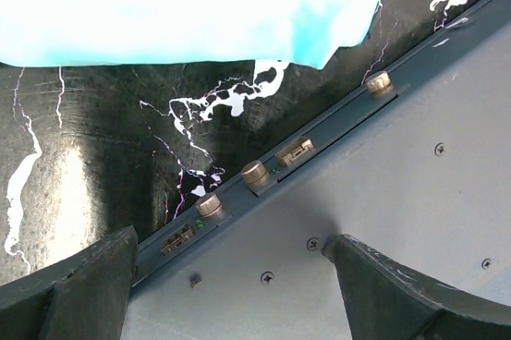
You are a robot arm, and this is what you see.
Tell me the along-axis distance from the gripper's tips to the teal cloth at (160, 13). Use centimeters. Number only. 4
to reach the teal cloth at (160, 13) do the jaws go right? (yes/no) no
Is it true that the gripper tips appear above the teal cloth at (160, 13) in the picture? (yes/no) no
